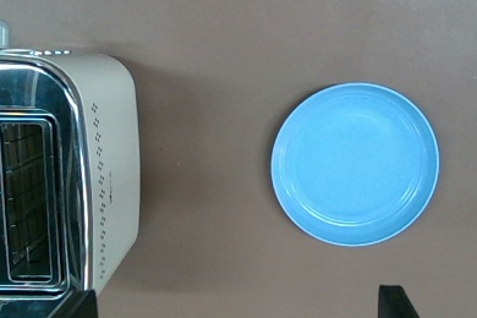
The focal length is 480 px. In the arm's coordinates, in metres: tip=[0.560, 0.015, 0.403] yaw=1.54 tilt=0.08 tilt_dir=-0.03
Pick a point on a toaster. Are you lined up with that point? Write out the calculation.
Toaster: pixel (103, 162)
Spot straight below the gripper: (263, 113)
Gap right in the image ≈ -0.144 m
Gap up in the image ≈ -0.020 m
Image right, in the arm's axes = (cos(yaw), sin(yaw)) = (cos(1.54), sin(1.54)) = (0.031, 1.000)
Image up, in the arm's axes = (-sin(yaw), cos(yaw)) = (-1.000, 0.031)
Move = gap right × image right + gap up × image up = -0.144 × (0.031, 1.000) + (-0.020) × (-1.000, 0.031) = (0.016, -0.145) m
Target = tip + move = (0.560, 0.015) + (0.016, -0.145) = (0.576, -0.130) m
Distance to move = √(0.016² + (-0.145)²) = 0.146 m
Lined up (within 0.02 m)? 0.146 ≥ 0.02, so no
